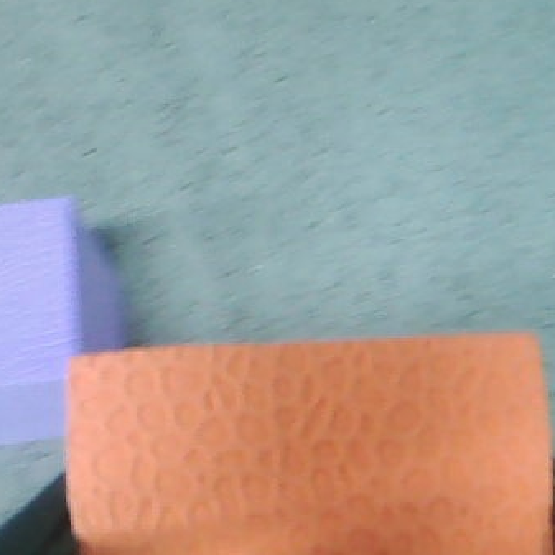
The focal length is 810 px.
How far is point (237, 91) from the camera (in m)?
0.333
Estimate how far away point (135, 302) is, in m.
0.296
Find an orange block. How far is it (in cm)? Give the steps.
Pixel: (313, 526)
Endpoints: (79, 543), (552, 543)
Span in pixels = 552 - 79 = 473 px
True span ≈ 5.5 cm
Distance from the camera = focal length * true span / span in pixels = 810 * 5.5 / 473 = 9.4 cm
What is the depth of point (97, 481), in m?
0.093
